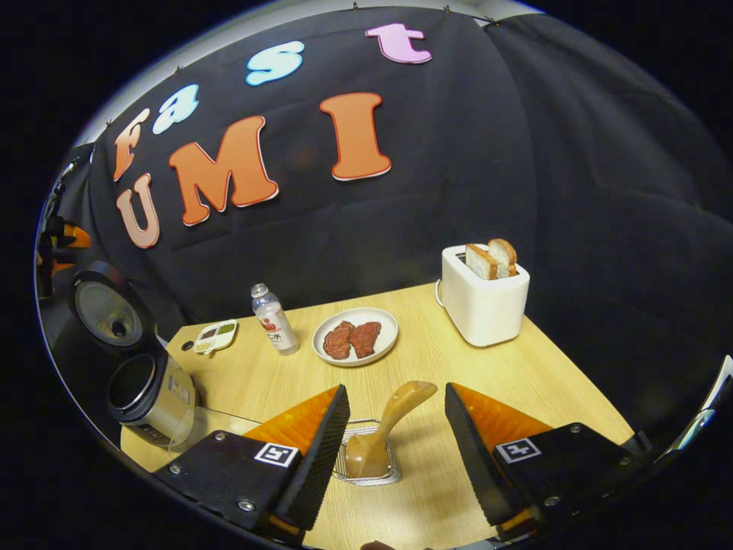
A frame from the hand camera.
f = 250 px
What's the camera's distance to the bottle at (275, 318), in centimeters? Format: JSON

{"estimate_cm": 50.2}

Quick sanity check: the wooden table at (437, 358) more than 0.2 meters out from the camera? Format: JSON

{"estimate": true}

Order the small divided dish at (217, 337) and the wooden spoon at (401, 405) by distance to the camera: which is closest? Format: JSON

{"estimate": "wooden spoon"}

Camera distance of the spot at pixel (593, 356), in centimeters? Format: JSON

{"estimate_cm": 45.6}

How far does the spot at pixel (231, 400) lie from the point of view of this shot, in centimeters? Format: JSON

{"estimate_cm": 40.4}

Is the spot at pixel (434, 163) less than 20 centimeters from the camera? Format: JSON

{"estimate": false}

